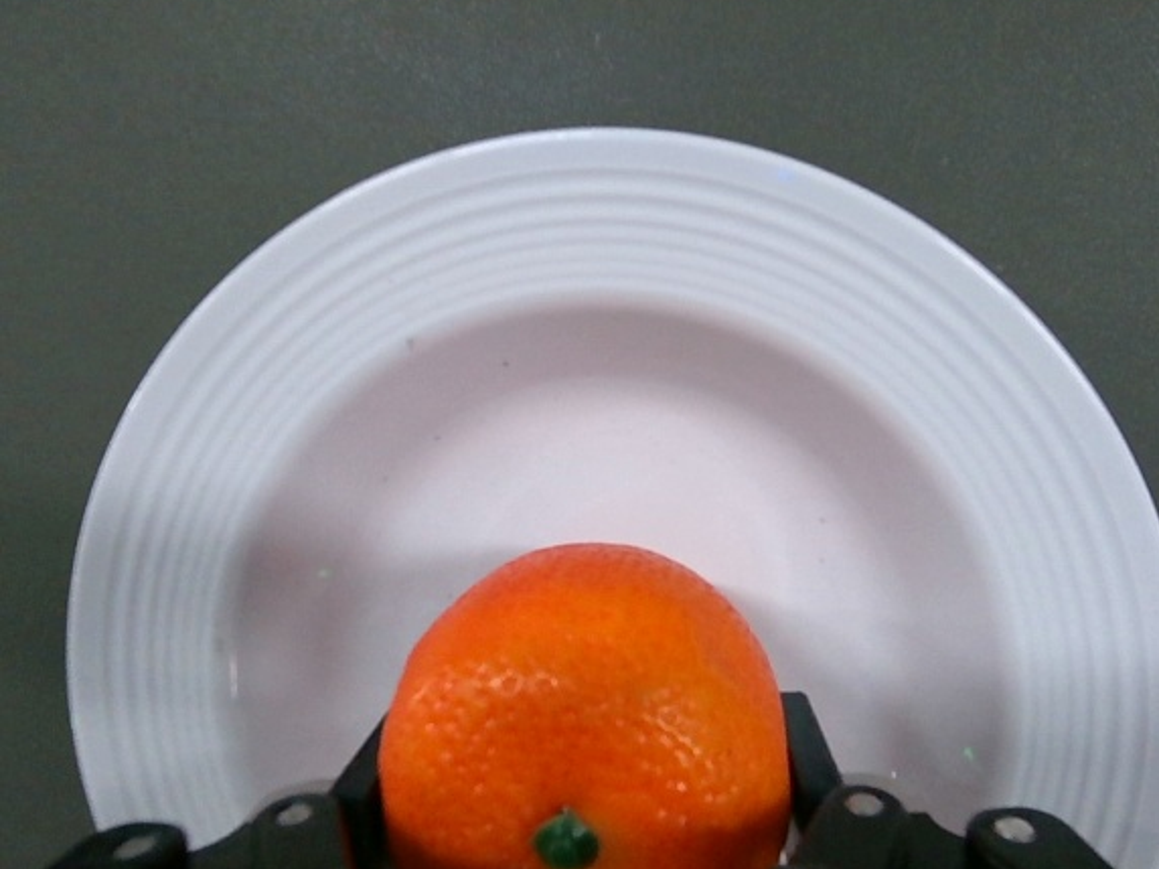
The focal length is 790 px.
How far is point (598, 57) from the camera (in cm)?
16.8
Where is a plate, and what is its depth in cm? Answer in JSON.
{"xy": [242, 416], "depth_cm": 15.7}
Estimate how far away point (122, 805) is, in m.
0.161
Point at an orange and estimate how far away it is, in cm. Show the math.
Position in the image: (584, 738)
Edge pixels: (383, 743), (787, 743)
Apparent span = 787 − 383 = 404 px
True span ≈ 6.1 cm
Depth = focal length × true span ÷ apparent span = 790 × 6.1 ÷ 404 = 11.9 cm
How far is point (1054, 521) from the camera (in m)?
0.148
